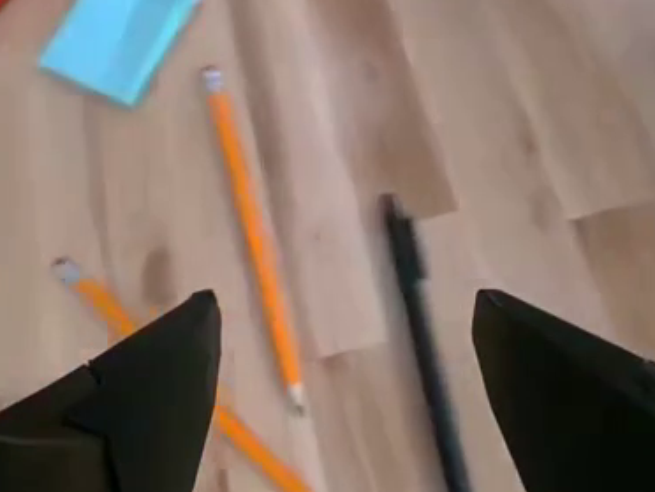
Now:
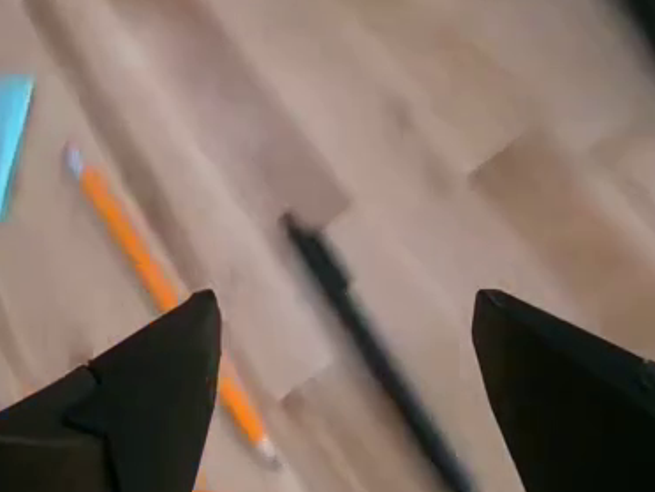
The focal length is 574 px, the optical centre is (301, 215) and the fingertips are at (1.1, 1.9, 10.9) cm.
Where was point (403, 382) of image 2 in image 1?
[441, 383]
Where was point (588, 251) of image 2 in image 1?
out of view
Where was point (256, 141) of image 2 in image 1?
[381, 116]
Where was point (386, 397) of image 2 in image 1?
[420, 389]
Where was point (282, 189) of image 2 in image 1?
[391, 171]
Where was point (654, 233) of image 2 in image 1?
out of view
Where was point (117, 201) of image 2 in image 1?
[236, 129]
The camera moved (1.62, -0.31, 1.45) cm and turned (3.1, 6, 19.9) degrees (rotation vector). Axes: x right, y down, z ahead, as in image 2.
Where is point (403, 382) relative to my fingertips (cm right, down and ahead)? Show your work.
Same point in image 1: (441, 383)
Lens distortion: small
Corrected for the turn = (441, 383) rotated by (-3.1, -6, -19.9) degrees = (435, 365)
Parallax in x = 435 - 403 = 32 px
Pixels from centre = 435 - 301 = 134 px
Depth = (focal length · move right - pixels from centre · move ahead) / parallax = (574 · 1.62 - 134 · 1.45) / 32 = (929.88 - 194.3) / 32 = 735.58 / 32 = 23.0 cm
Right of the camera = (x - centre x) · depth / focal length = (403 - 301) · 23.0 / 574 = 4.1 cm
Down from the camera = (y - centre y) · depth / focal length = (382 - 215) · 23.0 / 574 = 6.7 cm
Offset = (right, down, depth) - fingertips = (4.1, 6.7, 23.0) - (1.1, 1.9, 10.9) = (3.0, 4.8, 12.1) cm
Between the fingers? no
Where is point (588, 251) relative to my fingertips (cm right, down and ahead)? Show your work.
Same point in image 1: out of view, so can't triangulate
Depth ≈ 22.6 cm
Right of the camera = (x - centre x) · depth / focal length = (588 - 301) · 22.6 / 574 = 11.3 cm
Down from the camera = (y - centre y) · depth / focal length = (251 - 215) · 22.6 / 574 = 1.4 cm
Offset = (right, down, depth) - fingertips = (11.3, 1.4, 22.6) - (1.1, 1.9, 10.9) = (10.2, -0.5, 11.7) cm
Between the fingers? no
